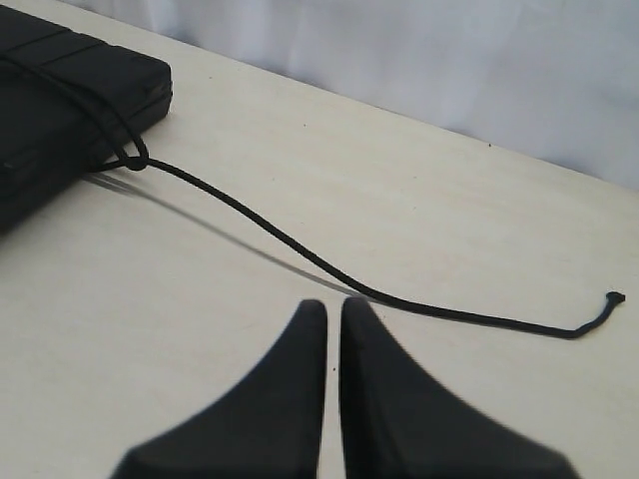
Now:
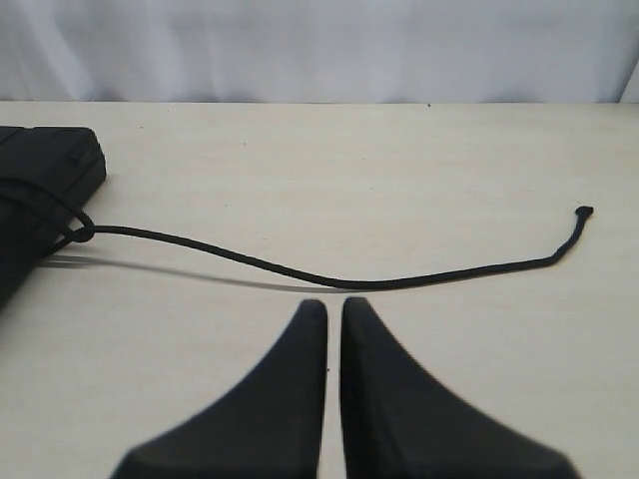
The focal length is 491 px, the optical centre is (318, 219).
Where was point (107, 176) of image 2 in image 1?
[168, 113]
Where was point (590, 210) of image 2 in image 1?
[622, 297]
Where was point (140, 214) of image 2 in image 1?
[190, 160]
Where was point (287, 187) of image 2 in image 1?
[335, 180]
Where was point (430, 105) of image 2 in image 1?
[491, 145]
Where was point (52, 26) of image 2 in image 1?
out of view
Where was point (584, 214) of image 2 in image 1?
[615, 299]
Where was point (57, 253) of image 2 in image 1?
[105, 173]
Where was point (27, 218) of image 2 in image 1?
[90, 130]
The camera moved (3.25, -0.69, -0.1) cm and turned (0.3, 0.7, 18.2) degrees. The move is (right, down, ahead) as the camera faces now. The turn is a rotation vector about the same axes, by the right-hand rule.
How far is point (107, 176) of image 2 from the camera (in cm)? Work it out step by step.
Same point in image 1: (168, 113)
Lens distortion: small
Corrected for the turn = (168, 113) rotated by (-0.3, -0.7, -18.2) degrees = (136, 168)
Parallax in x = 136 - 107 = 29 px
Pixels from centre = 136 - 318 = -182 px
Depth = (focal length × move right - pixels from centre × move ahead) / parallax = (491 × 3.25 - (-182) × (-0.1)) / 29 = (1595.75 - 18.2) / 29 = 1577.55 / 29 = 54.4 cm
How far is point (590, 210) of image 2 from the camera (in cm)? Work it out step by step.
Same point in image 1: (622, 297)
Lens distortion: small
Corrected for the turn = (622, 297) rotated by (-0.3, -0.7, -18.2) degrees = (623, 202)
Parallax in x = 623 - 590 = 33 px
Pixels from centre = 623 - 318 = 305 px
Depth = (focal length × move right - pixels from centre × move ahead) / parallax = (491 × 3.25 - 305 × (-0.1)) / 33 = (1595.75 - (-30.5)) / 33 = 1626.25 / 33 = 49.3 cm
